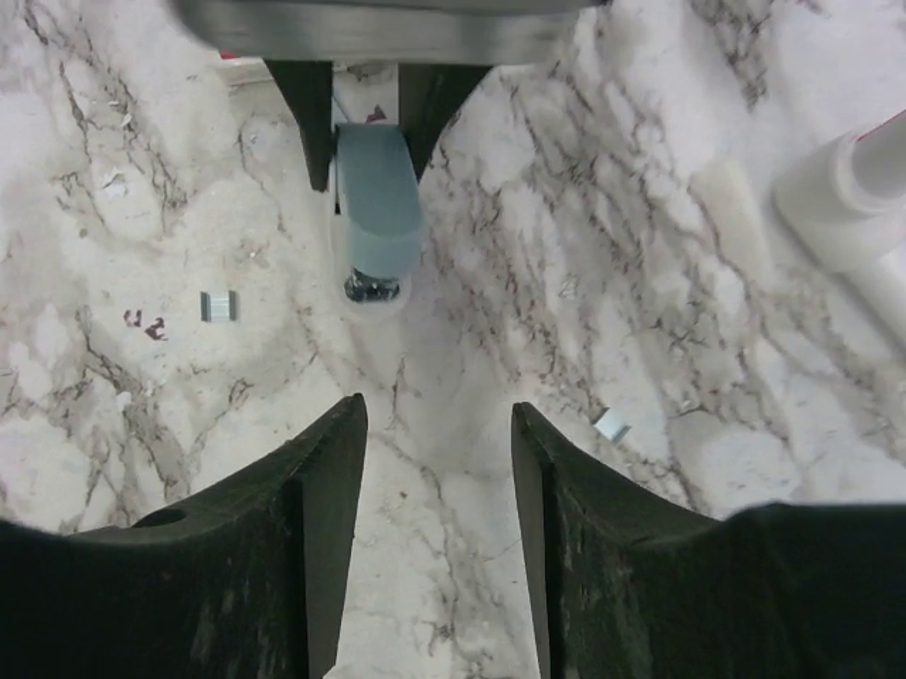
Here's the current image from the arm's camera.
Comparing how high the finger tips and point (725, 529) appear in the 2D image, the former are higher.
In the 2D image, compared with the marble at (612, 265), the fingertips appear lower.
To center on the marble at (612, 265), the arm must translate right.
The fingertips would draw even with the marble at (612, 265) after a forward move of 4.1 inches.
